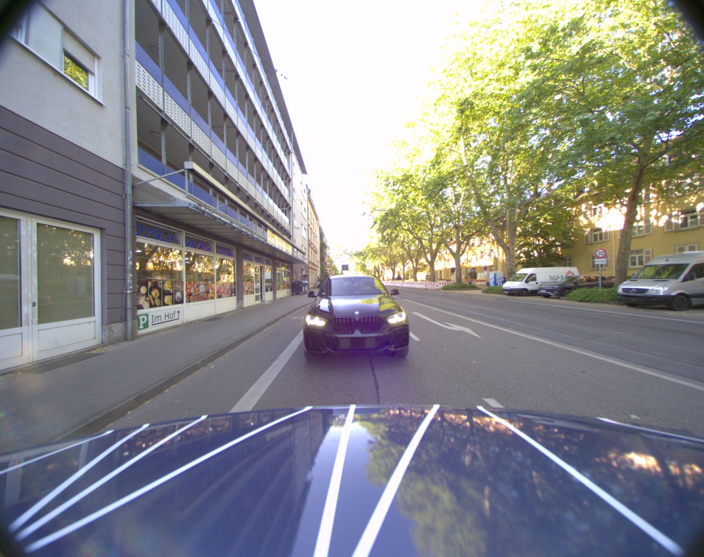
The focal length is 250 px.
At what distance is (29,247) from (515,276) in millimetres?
26478

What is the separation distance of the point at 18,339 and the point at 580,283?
971 inches

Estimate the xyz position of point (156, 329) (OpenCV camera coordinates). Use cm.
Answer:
(-537, 131, 673)

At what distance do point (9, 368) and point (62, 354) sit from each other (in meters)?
0.73

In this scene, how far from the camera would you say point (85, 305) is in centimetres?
493

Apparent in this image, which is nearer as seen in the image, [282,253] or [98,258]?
[98,258]

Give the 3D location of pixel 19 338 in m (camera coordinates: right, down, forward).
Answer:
(-5.27, 0.89, 3.90)

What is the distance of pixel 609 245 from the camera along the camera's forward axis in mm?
25927

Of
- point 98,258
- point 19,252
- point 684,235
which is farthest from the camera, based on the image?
point 684,235

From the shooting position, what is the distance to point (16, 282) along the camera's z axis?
152 inches

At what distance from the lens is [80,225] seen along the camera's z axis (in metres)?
4.69

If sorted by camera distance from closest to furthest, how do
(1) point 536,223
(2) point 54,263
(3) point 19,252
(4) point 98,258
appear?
(3) point 19,252 < (2) point 54,263 < (4) point 98,258 < (1) point 536,223

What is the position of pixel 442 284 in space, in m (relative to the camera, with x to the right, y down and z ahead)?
(13.75, 0.56, 38.04)

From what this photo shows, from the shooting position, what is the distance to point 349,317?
166 inches

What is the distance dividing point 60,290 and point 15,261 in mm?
802

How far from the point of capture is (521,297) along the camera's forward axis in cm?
2003

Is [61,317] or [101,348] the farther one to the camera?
[101,348]

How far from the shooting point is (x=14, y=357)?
3821 millimetres

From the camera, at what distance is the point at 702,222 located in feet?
62.7

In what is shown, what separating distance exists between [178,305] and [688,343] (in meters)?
13.4

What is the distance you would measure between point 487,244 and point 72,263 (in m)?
52.7

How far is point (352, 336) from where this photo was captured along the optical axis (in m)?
4.03

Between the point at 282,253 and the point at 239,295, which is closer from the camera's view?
the point at 239,295
